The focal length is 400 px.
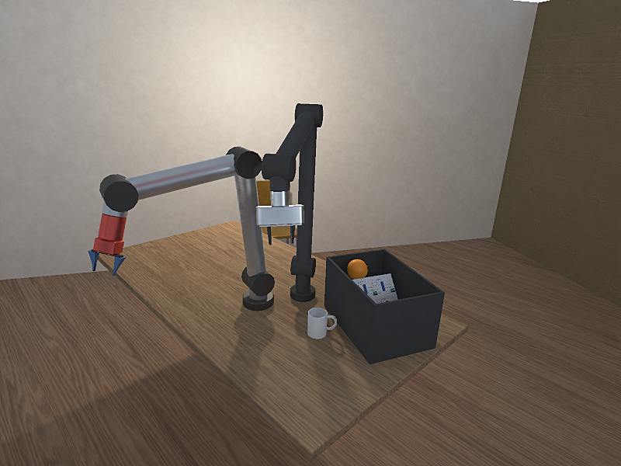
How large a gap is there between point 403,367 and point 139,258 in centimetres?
139.6

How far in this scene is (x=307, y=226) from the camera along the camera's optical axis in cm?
157.2

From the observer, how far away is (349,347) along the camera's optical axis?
4.544 feet

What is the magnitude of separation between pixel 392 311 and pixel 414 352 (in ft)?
0.704

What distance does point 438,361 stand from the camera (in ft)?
8.742

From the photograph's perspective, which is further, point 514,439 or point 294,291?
point 514,439

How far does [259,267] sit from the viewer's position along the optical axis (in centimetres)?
154.6

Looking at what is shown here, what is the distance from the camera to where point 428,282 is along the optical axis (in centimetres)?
138.1

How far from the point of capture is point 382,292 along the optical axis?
1519 mm

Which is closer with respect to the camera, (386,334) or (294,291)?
(386,334)

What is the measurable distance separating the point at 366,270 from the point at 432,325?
315 millimetres

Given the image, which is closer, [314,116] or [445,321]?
[314,116]

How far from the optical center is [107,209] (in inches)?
48.22

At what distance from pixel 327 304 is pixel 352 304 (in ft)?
0.742

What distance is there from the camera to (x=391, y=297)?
1.523 meters

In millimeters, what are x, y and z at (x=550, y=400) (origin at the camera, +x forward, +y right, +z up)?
(2363, 1415, -985)

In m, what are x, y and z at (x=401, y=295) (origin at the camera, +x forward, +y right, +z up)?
(1.546, 0.351, -0.241)

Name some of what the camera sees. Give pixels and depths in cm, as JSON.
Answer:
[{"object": "mug", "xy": [318, 324], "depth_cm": 140.5}]
